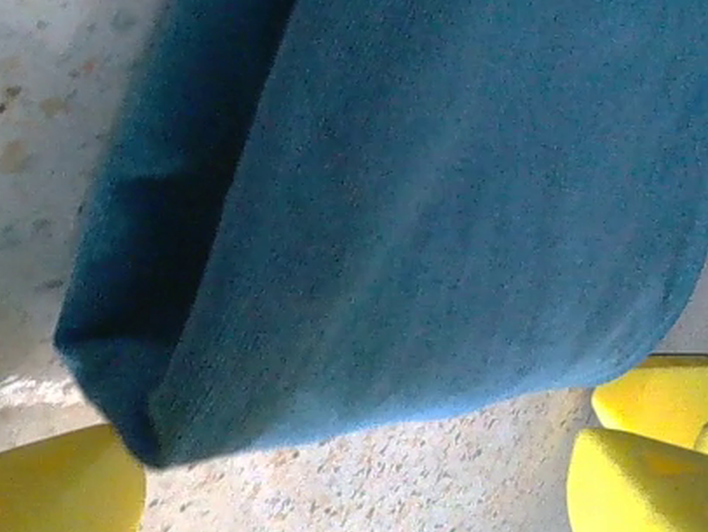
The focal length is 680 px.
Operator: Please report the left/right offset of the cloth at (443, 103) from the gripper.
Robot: 0.014 m to the right
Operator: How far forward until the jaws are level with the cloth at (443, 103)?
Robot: 0.042 m
